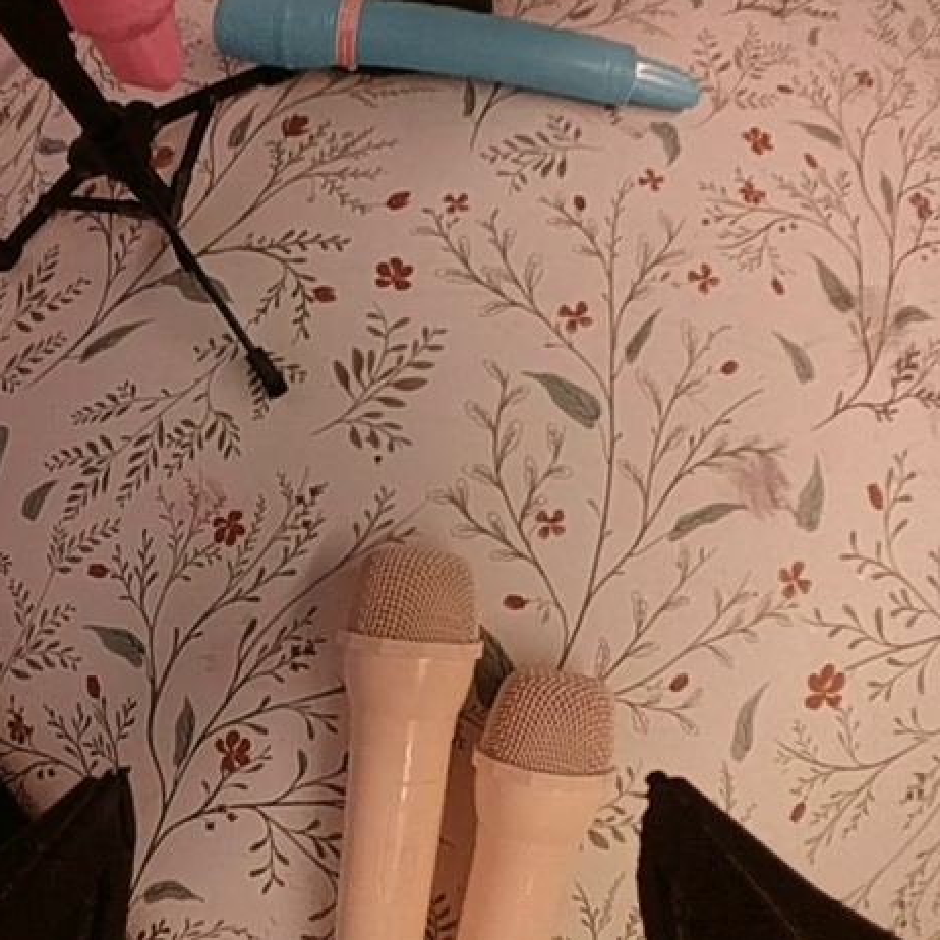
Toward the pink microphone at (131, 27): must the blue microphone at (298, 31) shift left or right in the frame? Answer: Left.
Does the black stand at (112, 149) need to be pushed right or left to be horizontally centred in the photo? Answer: Right.
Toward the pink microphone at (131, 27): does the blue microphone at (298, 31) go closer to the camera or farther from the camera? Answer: Closer.
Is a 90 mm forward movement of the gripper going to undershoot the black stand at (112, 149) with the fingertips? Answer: Yep.
